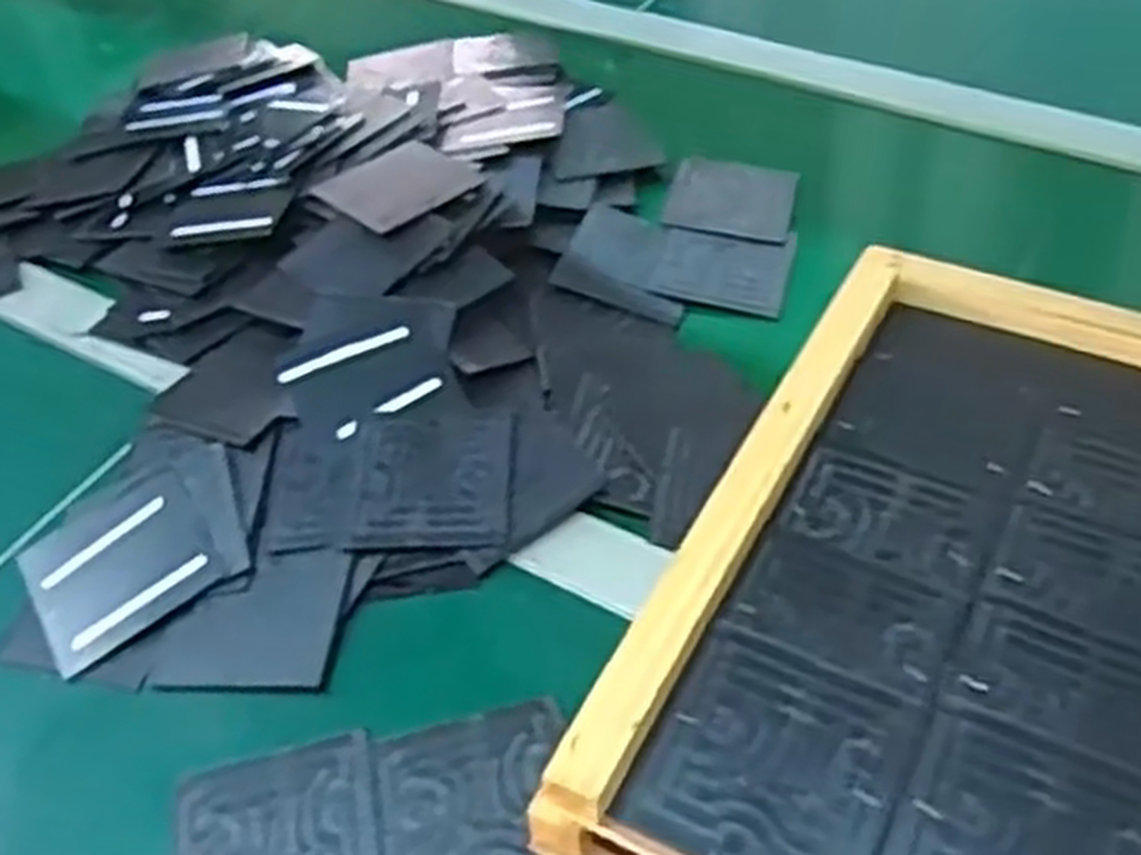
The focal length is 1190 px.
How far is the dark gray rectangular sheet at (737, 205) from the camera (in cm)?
77.1
